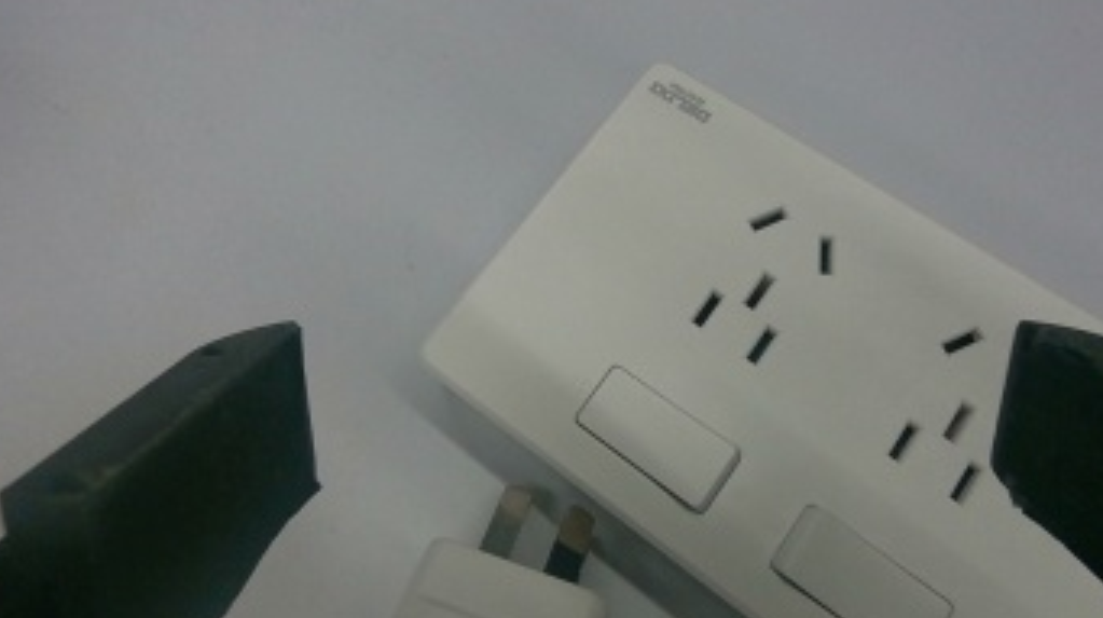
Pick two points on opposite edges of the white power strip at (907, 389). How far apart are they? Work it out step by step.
Actual size ≈ 8.3 cm
Opposite edges: (740, 609), (1001, 267)
Size in the image = √((1001 - 740)² + (609 - 267)²) = 430 px
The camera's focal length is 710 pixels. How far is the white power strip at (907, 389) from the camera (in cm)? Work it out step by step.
Depth = focal length × actual size / size in the image = 710 × 8.3 / 430 = 13.7 cm
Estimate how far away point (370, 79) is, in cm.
18.9
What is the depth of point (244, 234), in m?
0.179
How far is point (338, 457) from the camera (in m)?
0.161
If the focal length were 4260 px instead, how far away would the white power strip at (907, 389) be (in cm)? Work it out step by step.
Depth = focal length × actual size / size in the image = 4260 × 8.3 / 430 = 82.2 cm
